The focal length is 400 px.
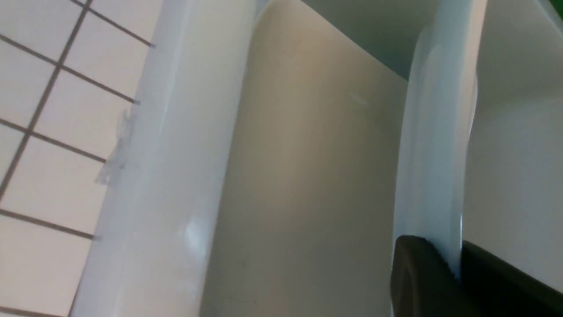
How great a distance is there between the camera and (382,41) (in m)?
0.32

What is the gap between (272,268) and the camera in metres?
0.23

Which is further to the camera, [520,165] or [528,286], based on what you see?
[520,165]

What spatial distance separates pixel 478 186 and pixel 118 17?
13.81 inches

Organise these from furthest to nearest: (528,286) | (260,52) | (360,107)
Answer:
1. (360,107)
2. (260,52)
3. (528,286)

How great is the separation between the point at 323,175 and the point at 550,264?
22.3 centimetres

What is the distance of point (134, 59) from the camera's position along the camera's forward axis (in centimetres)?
22.4

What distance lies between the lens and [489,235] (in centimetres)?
37.5

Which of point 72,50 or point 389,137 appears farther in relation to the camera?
point 389,137

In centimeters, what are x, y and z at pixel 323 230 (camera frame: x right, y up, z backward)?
(2.6, -4.3, -25.7)

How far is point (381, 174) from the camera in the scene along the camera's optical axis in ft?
0.99

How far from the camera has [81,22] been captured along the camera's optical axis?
0.21 m

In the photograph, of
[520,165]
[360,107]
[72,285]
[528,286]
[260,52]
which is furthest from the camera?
[520,165]

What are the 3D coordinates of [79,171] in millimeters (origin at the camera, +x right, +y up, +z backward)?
(-100, -4, -196)

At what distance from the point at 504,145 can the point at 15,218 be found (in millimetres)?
400

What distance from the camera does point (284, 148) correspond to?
241 millimetres

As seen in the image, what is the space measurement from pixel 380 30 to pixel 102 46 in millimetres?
203

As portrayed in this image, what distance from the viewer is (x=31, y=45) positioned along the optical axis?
19.1 centimetres

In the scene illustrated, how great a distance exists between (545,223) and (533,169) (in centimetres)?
5.1

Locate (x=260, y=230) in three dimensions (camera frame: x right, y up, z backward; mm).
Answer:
(-13, -38, -223)

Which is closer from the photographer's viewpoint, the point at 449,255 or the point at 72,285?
the point at 449,255

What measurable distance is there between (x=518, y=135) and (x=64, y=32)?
15.13 inches

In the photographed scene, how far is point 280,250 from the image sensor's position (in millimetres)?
231
